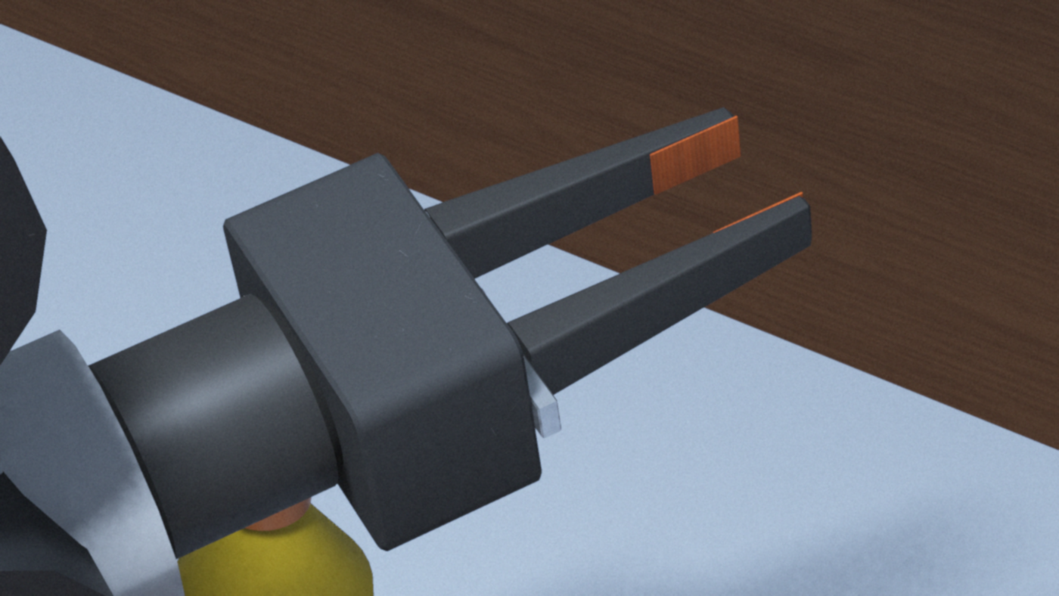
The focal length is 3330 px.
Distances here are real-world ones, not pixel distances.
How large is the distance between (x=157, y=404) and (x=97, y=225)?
22.74 inches

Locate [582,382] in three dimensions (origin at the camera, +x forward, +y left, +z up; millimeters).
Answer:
(1362, -22, -34)

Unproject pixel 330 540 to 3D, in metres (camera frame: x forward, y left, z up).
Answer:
(1.089, 0.065, -0.079)

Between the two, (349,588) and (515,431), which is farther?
(349,588)

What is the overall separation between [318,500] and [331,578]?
0.742 ft

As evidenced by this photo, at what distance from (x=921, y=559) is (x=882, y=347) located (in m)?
0.999

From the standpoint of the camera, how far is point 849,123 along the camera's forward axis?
2463mm

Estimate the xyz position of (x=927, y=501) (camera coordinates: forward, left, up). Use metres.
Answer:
(1.312, -0.157, -0.080)

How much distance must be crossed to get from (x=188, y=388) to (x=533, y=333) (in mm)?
94

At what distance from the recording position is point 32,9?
2560 mm

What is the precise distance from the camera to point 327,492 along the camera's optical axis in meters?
1.314

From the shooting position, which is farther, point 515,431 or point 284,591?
point 284,591

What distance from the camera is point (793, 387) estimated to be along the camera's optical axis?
1.360 metres

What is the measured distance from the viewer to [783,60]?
251.8 cm

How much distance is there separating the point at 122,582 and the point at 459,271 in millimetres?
120

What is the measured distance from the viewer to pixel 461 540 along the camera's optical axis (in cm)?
129.5

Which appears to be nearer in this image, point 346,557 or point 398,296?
point 398,296

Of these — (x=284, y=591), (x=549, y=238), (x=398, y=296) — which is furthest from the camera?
(x=284, y=591)

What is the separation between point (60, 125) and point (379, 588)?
31.8 centimetres

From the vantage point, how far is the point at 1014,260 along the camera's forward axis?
92.52 inches

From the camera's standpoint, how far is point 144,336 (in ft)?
4.529

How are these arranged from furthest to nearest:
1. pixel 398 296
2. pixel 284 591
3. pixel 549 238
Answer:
pixel 284 591 → pixel 549 238 → pixel 398 296

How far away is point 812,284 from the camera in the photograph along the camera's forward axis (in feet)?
7.645
